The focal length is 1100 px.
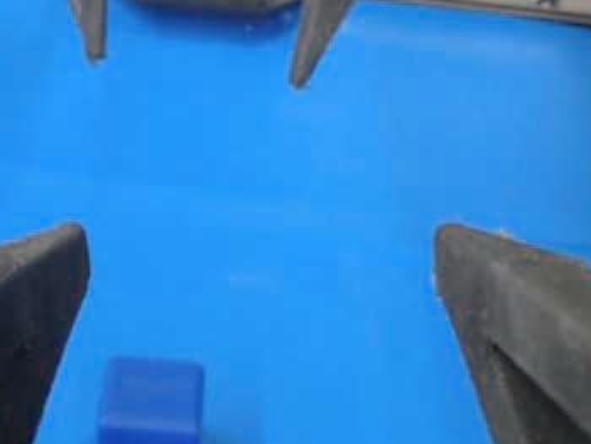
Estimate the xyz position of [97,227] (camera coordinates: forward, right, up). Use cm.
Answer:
(56.4, -10.2, -0.3)

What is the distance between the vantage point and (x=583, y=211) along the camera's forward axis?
647 mm

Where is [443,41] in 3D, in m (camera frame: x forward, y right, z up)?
(0.769, 0.103, 0.126)

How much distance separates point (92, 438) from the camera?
462mm

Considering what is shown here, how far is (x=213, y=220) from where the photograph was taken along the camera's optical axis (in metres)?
0.585

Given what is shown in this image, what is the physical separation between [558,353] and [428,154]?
0.559 m

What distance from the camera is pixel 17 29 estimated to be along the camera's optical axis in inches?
27.28

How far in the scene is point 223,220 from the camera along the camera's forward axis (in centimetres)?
58.6

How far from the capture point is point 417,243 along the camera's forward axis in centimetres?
60.0

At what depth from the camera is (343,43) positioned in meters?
0.747

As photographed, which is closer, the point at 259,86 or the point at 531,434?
the point at 531,434

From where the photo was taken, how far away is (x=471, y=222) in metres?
0.621

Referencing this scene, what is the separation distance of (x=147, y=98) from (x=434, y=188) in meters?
0.180

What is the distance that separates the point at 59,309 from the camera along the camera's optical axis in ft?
0.474

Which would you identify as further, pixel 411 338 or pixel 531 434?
pixel 411 338

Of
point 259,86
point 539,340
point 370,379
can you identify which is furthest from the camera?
point 259,86

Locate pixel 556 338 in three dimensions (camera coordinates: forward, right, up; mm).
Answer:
(111, 26, -12)

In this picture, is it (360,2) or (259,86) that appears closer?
(259,86)

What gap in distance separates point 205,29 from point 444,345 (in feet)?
0.984

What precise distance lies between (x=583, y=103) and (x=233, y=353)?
1.124ft

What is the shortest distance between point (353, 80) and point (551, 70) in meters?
0.147

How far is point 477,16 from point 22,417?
71.6 centimetres

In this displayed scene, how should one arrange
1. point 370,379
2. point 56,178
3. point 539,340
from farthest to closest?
point 56,178 → point 370,379 → point 539,340
